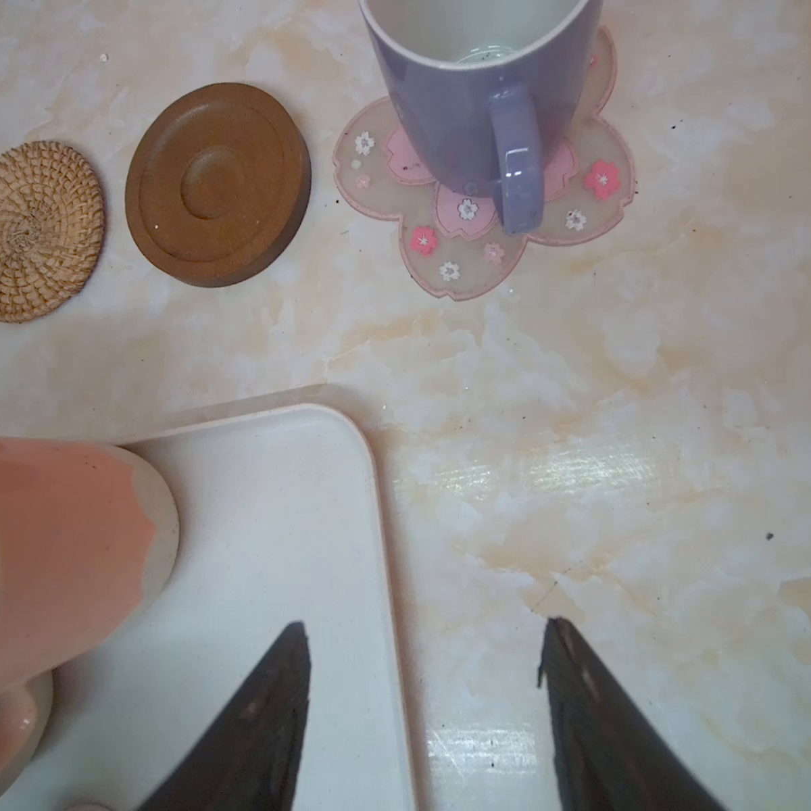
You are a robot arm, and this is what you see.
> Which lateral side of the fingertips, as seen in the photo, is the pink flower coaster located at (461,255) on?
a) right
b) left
a
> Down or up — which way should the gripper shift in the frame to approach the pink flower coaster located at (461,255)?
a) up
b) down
a
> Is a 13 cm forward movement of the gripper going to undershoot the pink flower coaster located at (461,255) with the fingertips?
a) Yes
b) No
a
